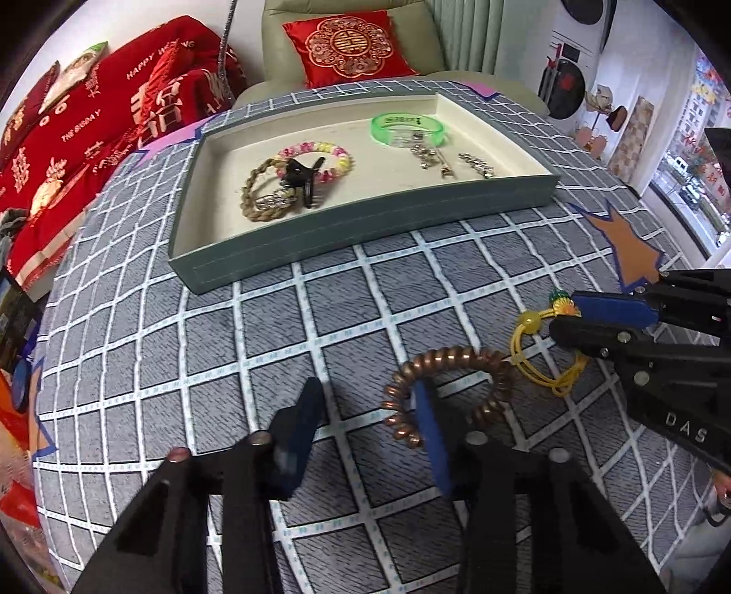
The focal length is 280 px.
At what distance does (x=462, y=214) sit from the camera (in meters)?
0.179

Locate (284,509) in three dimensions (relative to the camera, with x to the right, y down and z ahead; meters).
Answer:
(-0.037, 0.087, 0.098)

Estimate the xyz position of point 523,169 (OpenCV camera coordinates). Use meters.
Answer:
(0.144, -0.133, 0.208)

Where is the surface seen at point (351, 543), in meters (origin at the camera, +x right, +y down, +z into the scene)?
(-0.007, 0.099, 0.091)

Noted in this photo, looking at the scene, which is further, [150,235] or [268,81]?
[268,81]

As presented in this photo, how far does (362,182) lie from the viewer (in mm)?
201

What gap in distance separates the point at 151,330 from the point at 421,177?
0.228 metres

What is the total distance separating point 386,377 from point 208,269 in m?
0.115

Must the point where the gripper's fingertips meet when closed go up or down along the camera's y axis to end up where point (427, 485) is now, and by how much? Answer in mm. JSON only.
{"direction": "down", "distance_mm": 41}

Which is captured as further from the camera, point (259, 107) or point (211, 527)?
point (259, 107)

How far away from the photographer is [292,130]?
26.2 cm

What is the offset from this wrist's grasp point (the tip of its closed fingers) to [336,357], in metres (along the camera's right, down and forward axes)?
(-0.015, -0.013, 0.004)

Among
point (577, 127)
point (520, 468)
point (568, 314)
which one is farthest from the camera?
point (577, 127)

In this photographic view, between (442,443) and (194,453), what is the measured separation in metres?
0.119

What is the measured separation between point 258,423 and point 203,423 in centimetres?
3.2

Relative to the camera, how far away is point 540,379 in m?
0.125

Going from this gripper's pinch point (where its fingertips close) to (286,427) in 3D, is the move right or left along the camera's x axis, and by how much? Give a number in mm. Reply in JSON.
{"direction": "left", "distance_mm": 26}

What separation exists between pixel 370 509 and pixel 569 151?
1.530ft

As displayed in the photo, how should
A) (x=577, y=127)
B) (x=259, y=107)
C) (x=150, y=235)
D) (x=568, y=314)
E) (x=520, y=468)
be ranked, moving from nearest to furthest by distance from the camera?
1. (x=520, y=468)
2. (x=568, y=314)
3. (x=150, y=235)
4. (x=259, y=107)
5. (x=577, y=127)

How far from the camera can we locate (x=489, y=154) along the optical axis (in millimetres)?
240

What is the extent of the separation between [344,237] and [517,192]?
13.1cm

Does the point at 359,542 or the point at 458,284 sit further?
the point at 458,284

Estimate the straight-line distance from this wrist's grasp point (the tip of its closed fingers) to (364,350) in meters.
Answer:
0.018

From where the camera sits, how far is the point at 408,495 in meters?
0.102

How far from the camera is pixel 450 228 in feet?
0.592

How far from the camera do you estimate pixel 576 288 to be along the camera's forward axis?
15.5 cm

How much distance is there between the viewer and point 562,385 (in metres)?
0.122
